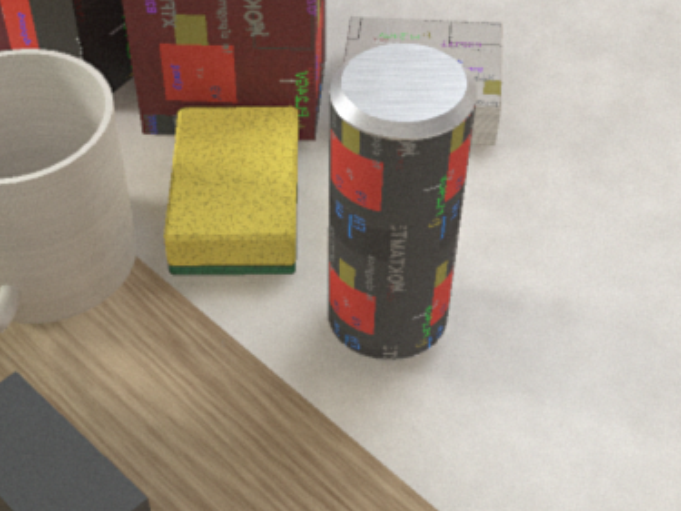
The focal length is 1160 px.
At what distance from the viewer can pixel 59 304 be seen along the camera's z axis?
1.695 feet

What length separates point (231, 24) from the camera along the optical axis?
0.559 meters

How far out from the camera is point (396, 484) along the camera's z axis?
1.535ft

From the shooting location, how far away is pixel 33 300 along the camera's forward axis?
0.511m

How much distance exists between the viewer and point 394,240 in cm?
45.2

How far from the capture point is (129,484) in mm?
411
